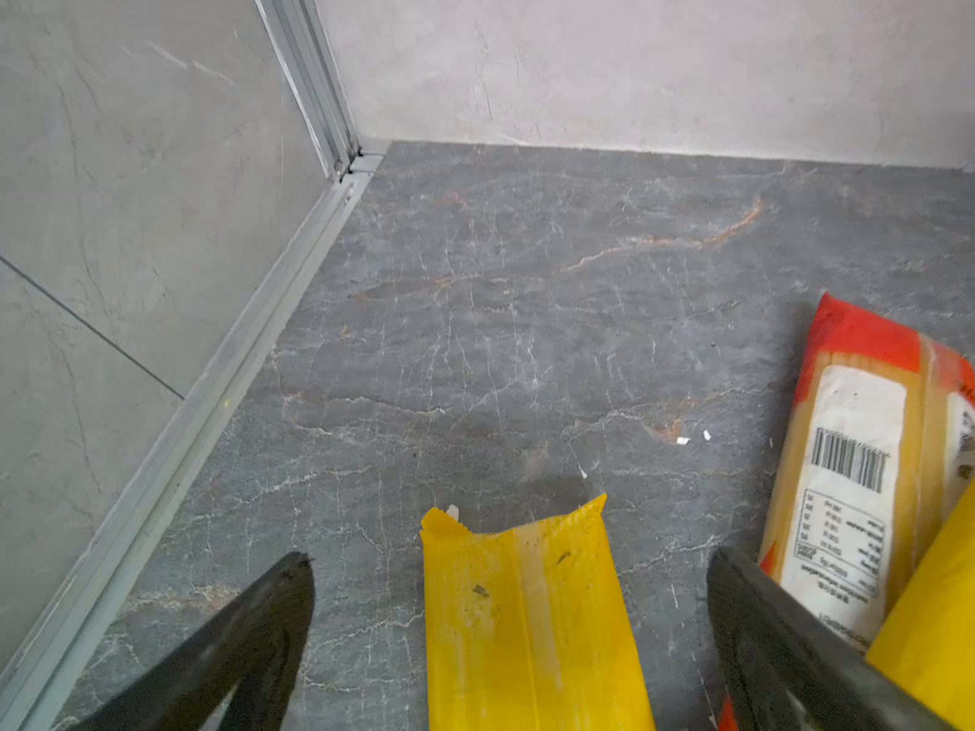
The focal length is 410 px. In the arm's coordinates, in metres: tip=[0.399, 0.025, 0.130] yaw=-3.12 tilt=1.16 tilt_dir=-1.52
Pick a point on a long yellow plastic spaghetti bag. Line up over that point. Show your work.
Long yellow plastic spaghetti bag: at (531, 638)
Going straight down, the gripper lands at: (521, 635)
Gap right in the image ≈ 0.003 m
Gap up in the image ≈ 0.000 m
Image right, in the arm's axes = (cos(yaw), sin(yaw)) = (cos(-3.12), sin(-3.12)) = (-1.000, -0.022)
Image up, in the arm's axes = (-sin(yaw), cos(yaw)) = (0.022, -1.000)
Move = gap right × image right + gap up × image up = 0.003 × (-1.000, -0.022) + 0.000 × (0.022, -1.000) = (-0.003, 0.000) m
New position = tip + move = (0.399, 0.025) + (-0.003, 0.000) = (0.396, 0.025) m
Distance to move = √((-0.003)² + 0.000²) = 0.003 m
Lined up to begin with (within 0.02 m)? 0.003 < 0.02, so yes
